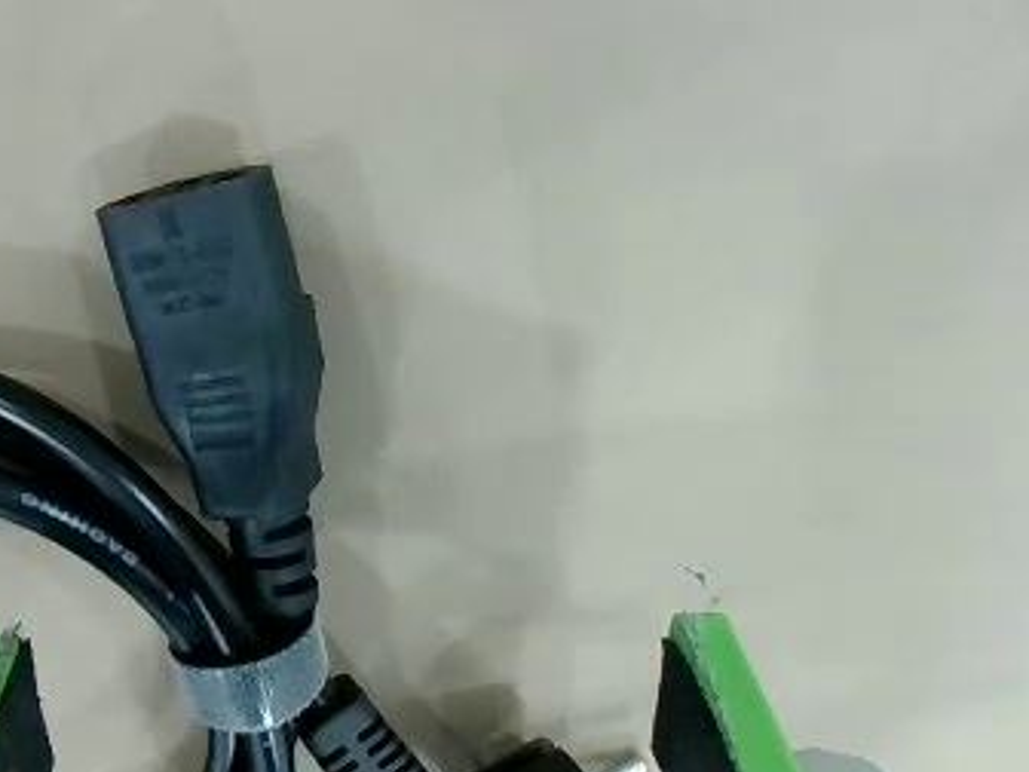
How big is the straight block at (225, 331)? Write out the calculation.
True size ≈ 4.7 cm
Edges: (179, 181), (286, 526)
Apparent size = sqrt((286 - 179)^2 + (526 - 181)^2) = 361 px
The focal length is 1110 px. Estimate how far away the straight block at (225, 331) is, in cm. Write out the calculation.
Depth = focal length * true size / apparent size = 1110 * 4.7 / 361 = 14.5 cm
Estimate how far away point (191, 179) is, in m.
0.147
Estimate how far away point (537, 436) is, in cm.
16.7
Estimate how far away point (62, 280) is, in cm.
15.1
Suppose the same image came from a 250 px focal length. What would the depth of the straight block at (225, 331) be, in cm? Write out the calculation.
Depth = focal length * true size / apparent size = 250 * 4.7 / 361 = 3.3 cm
